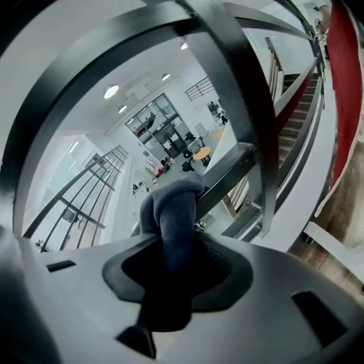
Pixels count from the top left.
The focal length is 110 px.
What distance is the spot at (94, 225) from the camera at? 4.8ft
what depth is the spot at (132, 100) at 16.8ft
Check which of the spot at (104, 240) and the spot at (217, 230) is farther from the camera. the spot at (217, 230)
In this image, is the spot at (111, 235) over 8.5ft away from the camera? Return a boolean. false
How far is the spot at (111, 235) to the spot at (180, 121)? 28.7ft
Is the spot at (176, 265) located more distant from the camera compared to the spot at (180, 121)? Return a boolean. false
